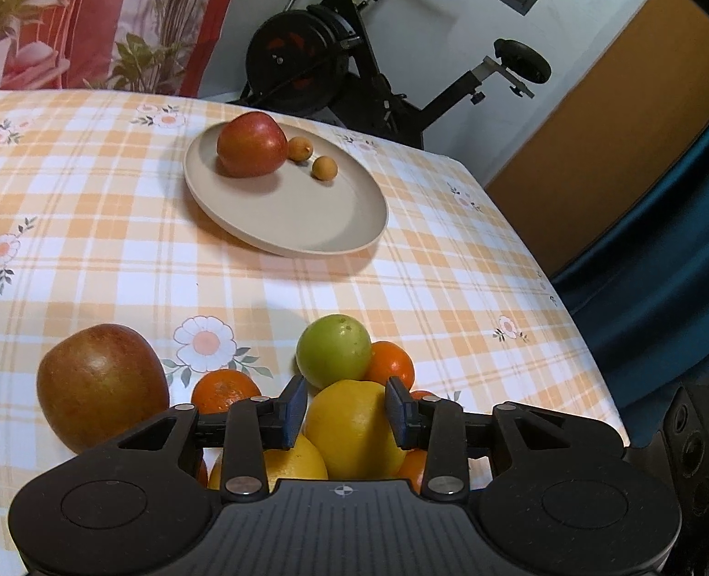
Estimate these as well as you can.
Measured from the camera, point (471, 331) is thirty-two centimetres away.
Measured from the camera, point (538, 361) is thirty-five centimetres away.
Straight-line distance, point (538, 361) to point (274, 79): one hundred thirty-seven centimetres.
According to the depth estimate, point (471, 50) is one hundred eight centimetres from the camera.
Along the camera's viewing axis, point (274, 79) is one hundred twenty centimetres out.
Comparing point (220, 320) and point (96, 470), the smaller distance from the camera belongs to point (96, 470).
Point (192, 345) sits nineteen centimetres from the camera.
